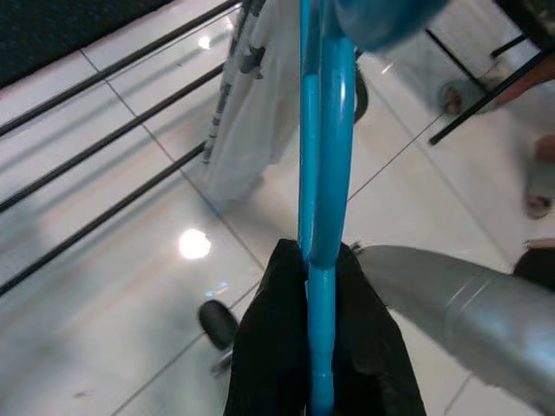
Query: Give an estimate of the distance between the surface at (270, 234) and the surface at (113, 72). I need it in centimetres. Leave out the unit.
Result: 45.0
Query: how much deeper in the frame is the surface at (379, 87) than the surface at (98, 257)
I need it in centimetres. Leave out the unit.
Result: 27.1
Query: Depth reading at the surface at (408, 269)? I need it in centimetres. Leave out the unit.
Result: 37.5
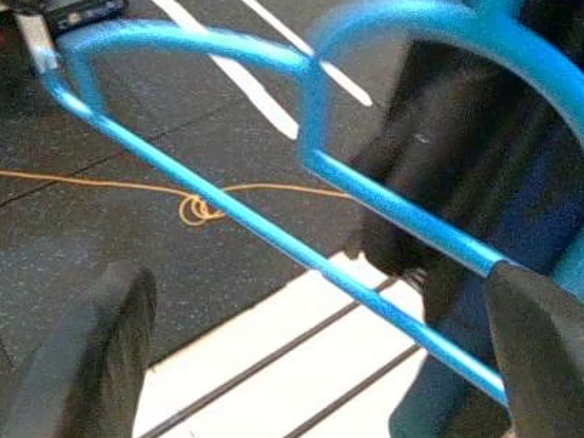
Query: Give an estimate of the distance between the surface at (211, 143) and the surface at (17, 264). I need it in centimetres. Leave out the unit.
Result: 40.7
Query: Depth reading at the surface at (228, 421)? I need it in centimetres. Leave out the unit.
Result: 80.8
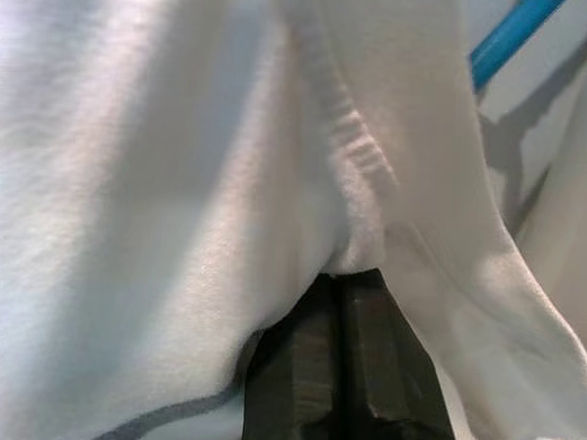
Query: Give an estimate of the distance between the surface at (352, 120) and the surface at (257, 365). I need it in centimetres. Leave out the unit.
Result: 3.8
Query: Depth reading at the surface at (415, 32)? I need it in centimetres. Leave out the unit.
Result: 6.3
